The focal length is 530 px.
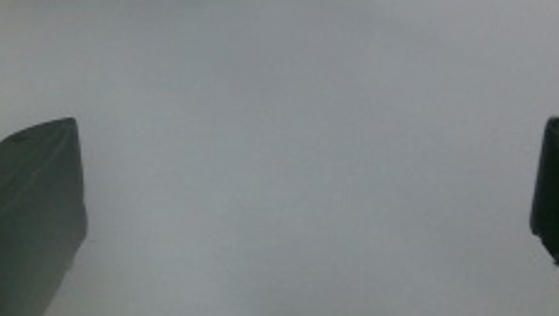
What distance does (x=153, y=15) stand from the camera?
0.31 meters

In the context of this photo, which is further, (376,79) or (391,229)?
(376,79)

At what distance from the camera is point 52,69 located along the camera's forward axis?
271 mm

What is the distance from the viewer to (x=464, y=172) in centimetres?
20.6

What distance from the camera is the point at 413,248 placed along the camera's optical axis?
0.597 ft

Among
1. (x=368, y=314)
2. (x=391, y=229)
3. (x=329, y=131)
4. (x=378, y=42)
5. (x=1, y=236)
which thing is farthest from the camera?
(x=378, y=42)

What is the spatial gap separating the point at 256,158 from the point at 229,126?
0.02 m

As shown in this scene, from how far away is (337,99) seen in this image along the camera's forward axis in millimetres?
242

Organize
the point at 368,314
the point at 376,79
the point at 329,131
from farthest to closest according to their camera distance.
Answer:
the point at 376,79
the point at 329,131
the point at 368,314

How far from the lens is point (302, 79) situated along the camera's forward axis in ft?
0.84

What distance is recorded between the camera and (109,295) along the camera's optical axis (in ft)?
0.58

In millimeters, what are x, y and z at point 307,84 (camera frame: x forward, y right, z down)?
(251, 13, -35)

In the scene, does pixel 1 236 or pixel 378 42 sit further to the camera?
pixel 378 42

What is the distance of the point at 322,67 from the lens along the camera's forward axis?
0.26 metres

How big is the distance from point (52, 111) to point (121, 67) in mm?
42

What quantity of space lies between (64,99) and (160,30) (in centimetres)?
7.1

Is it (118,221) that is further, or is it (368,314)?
(118,221)

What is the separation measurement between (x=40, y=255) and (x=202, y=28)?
231 millimetres

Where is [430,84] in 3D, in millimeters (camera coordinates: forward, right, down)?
(246, 69, -34)

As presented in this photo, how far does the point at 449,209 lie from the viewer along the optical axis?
193 millimetres

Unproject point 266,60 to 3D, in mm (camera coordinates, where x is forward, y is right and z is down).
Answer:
(268, -7, -50)

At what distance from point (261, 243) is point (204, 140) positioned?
0.196 feet
